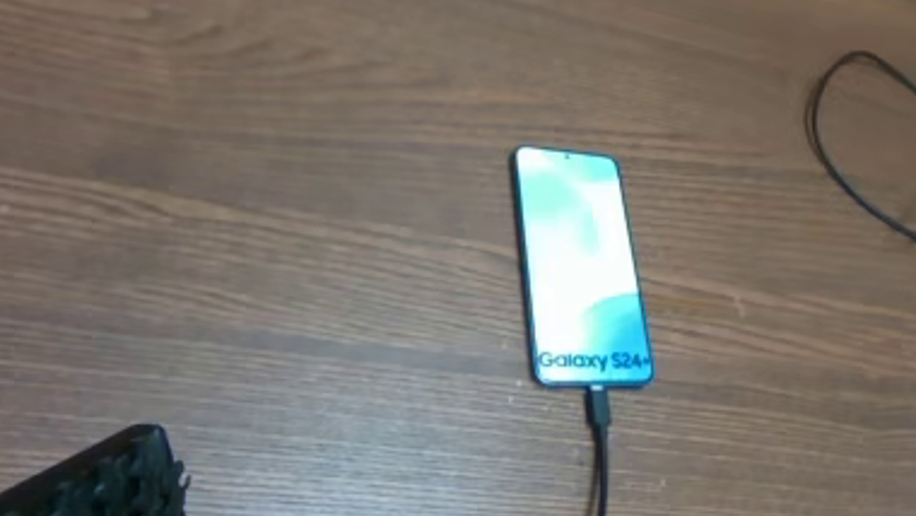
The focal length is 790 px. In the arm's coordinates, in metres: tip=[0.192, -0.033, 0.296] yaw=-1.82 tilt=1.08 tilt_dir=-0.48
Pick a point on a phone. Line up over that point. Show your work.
Phone: pixel (589, 336)
Spot straight below the gripper: below the picture
Gap right in the picture ≈ 0.150 m
Gap up in the picture ≈ 0.156 m
Picture right, in the arm's axes = (cos(yaw), sin(yaw)) = (cos(-1.82), sin(-1.82)) = (-0.247, -0.969)
Picture up, in the arm's axes = (-sin(yaw), cos(yaw)) = (0.969, -0.247)
Move = gap right × picture right + gap up × picture up = 0.150 × (-0.247, -0.969) + 0.156 × (0.969, -0.247) = (0.114, -0.184) m
Target = tip + move = (0.192, -0.033) + (0.114, -0.184) = (0.306, -0.217) m
Length of the move = √(0.114² + (-0.184)²) = 0.216 m
Already lined up (within 0.02 m)? 0.216 ≥ 0.02, so no
